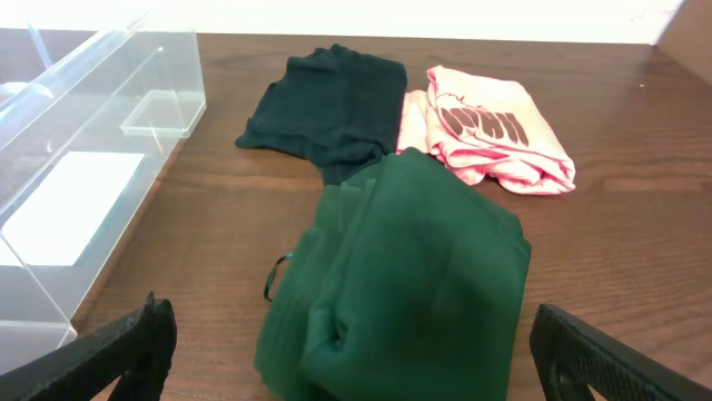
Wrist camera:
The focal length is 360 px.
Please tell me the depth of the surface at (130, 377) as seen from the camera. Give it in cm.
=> Roughly 8.3 cm.
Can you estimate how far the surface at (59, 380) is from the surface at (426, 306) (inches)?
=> They're about 6.0 in apart.
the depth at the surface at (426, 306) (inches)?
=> The depth is 7.2 in.
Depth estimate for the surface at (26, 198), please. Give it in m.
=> Close to 0.187 m.
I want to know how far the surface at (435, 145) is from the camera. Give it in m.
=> It's 0.323 m away.
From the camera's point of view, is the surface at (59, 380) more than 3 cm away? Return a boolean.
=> True
